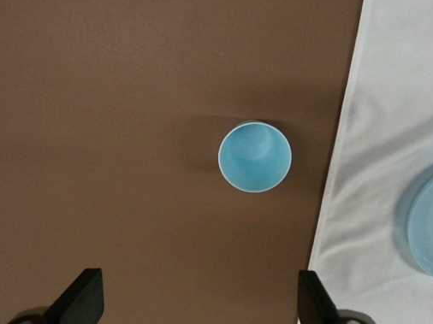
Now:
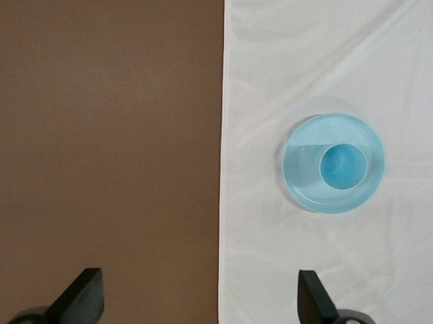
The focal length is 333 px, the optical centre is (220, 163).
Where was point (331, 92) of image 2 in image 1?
out of view
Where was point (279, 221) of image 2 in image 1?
[383, 283]
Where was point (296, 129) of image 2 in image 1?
[432, 170]
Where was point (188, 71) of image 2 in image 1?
[295, 75]
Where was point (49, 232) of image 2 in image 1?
[79, 272]
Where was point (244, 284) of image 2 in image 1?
out of view
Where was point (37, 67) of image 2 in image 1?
[71, 49]
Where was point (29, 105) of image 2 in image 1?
[57, 104]
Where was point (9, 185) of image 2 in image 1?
[27, 210]
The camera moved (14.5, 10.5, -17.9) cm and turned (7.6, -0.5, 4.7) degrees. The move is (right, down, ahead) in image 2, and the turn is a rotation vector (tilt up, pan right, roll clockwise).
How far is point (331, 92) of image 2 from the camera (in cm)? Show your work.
In image 1: out of view, so can't triangulate
Depth ≈ 59.3 cm
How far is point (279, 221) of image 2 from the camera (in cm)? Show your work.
In image 1: (383, 283)
Lens distortion: small
Without the rotation = (383, 283) rotated by (-7.6, 0.5, -4.7) degrees = (408, 321)
Disparity in x = 408 - 279 = 129 px
Pixels from centre = 408 - 220 = 188 px
Depth = (focal length × move right - pixels from centre × move ahead) / disparity = (333 × 14.5 - 188 × (-17.9)) / 129 = (4828.5 - (-3365.2)) / 129 = 8193.7 / 129 = 63.5 cm
